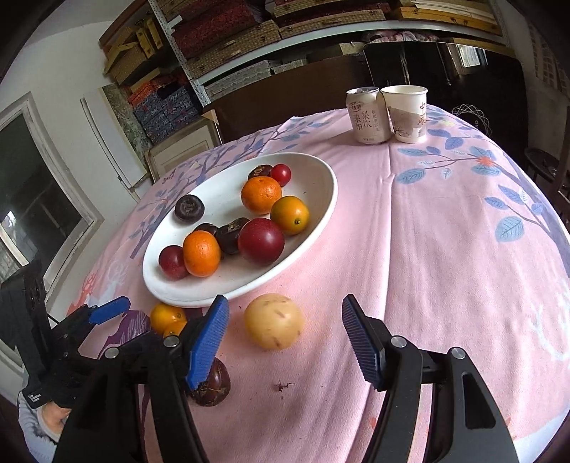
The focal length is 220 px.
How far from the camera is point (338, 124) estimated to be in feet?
1.334

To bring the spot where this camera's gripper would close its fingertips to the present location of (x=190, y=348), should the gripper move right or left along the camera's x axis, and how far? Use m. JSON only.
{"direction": "left", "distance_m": 0.038}

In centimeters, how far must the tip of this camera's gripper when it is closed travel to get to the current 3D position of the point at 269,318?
1.9

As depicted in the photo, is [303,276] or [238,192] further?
[238,192]

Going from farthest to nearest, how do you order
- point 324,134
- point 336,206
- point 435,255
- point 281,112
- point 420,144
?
point 281,112
point 324,134
point 420,144
point 336,206
point 435,255

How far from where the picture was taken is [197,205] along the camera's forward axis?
0.301m

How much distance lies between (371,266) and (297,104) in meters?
1.068

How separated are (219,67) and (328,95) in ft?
2.003

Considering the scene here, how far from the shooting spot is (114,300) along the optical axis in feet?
0.629

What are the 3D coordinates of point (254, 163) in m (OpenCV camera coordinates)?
(-0.051, -0.125, 0.330)

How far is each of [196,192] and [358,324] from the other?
323mm

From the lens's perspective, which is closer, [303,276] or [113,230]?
[303,276]

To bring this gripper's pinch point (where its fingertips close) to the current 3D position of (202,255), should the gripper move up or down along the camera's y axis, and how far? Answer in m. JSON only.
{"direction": "up", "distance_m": 0.025}

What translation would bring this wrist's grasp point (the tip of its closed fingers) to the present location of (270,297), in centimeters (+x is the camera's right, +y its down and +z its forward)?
(-1.2, 0.1, 2.0)

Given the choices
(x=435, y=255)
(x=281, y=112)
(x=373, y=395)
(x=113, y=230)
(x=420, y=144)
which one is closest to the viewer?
(x=373, y=395)

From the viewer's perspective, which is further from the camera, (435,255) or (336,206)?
(336,206)

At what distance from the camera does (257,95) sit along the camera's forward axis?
959 mm

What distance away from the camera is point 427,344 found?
10.8 cm

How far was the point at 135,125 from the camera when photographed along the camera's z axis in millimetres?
1167

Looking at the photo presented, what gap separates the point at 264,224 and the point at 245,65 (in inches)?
47.87

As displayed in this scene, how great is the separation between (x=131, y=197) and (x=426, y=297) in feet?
5.391

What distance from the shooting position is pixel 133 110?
1111mm

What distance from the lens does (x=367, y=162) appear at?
27.6cm

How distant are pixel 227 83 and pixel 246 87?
143 mm

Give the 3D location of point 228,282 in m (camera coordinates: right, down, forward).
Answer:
(-0.056, 0.038, 0.203)

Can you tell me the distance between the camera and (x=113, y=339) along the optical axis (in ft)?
0.700

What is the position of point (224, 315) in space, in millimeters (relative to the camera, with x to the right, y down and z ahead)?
(-33, 39, 110)
